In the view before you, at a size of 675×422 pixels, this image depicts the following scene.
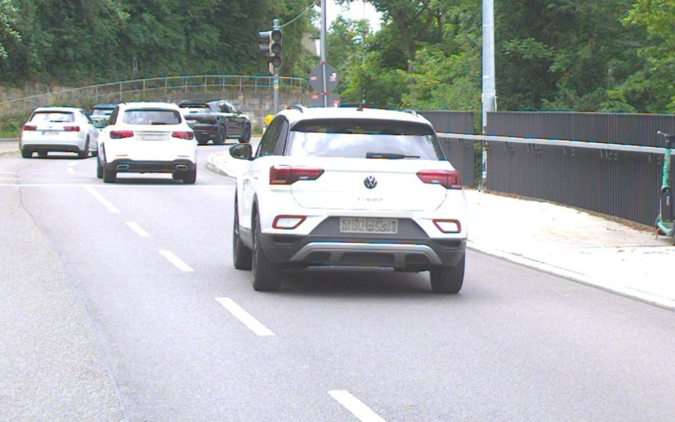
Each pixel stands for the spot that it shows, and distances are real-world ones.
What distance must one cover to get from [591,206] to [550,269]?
9145 millimetres

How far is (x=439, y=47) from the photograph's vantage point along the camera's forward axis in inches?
2842

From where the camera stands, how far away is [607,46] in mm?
49998

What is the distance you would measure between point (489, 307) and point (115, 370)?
5417 millimetres

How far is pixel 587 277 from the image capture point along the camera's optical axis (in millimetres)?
20966

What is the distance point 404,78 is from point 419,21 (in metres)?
7.84

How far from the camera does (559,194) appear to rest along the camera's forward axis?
109 ft

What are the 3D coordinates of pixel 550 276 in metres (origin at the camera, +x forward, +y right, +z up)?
(21.45, 2.04, -0.63)

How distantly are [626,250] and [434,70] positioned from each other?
41.0 metres

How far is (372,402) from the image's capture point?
1194 centimetres

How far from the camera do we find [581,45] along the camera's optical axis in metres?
44.4

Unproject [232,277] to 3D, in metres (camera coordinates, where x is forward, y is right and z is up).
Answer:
(20.15, -0.94, -0.59)

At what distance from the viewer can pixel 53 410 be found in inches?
440

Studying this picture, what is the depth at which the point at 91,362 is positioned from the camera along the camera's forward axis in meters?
13.4

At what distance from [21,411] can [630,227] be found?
57.0 feet

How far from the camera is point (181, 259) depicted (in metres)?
22.7

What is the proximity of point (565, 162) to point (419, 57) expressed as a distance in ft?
118

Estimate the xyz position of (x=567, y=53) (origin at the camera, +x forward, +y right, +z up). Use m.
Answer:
(43.96, 4.53, 3.08)
